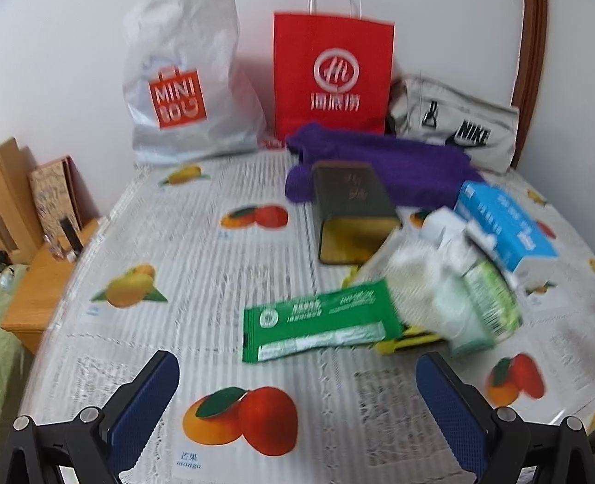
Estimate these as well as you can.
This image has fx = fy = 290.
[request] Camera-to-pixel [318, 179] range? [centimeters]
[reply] The depth of pixel [318, 179] is 31.3 centimetres.
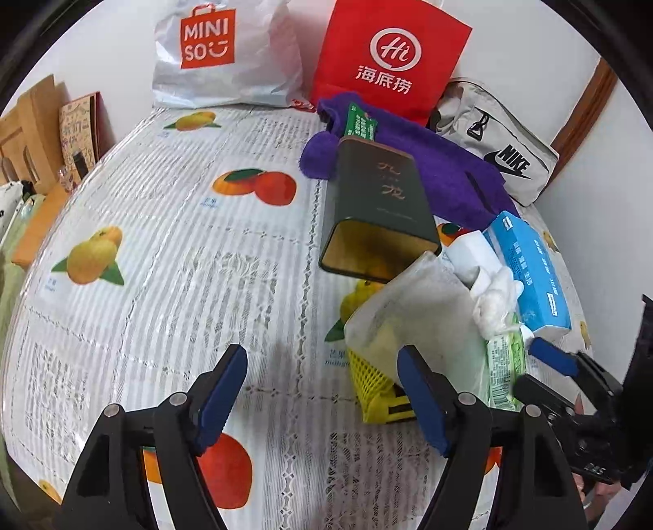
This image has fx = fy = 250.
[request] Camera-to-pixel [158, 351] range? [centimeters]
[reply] The depth of pixel [158, 351] is 13.4 centimetres.
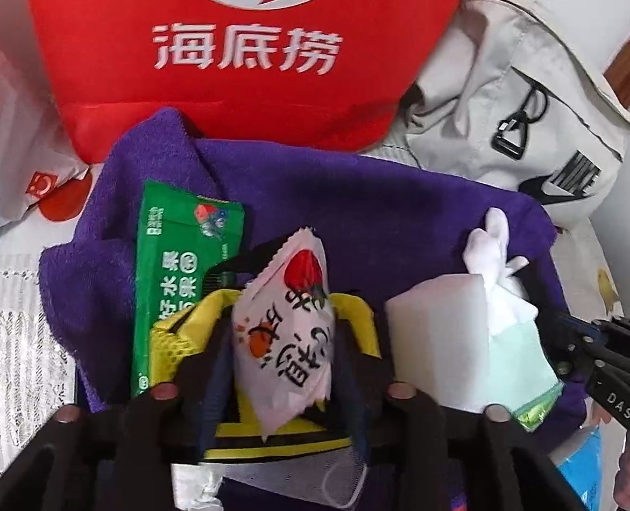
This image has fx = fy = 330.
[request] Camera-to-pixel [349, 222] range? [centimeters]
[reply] The depth of pixel [349, 222] is 21.7 centimetres.
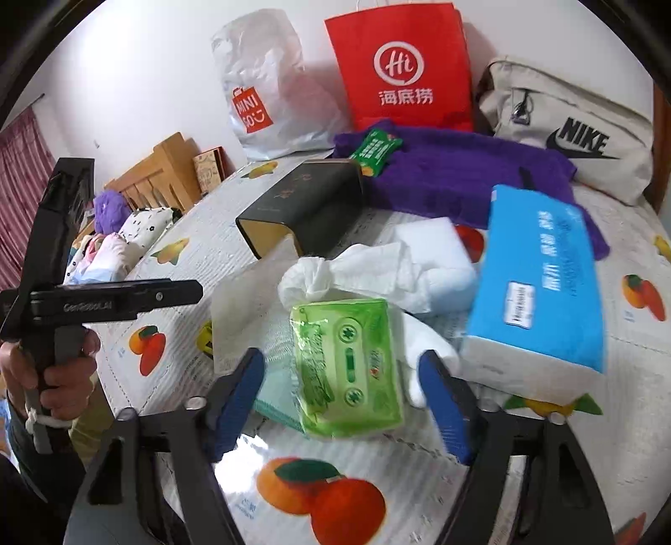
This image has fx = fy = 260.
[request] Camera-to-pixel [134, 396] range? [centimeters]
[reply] The depth of pixel [134, 396] is 18.6 centimetres.
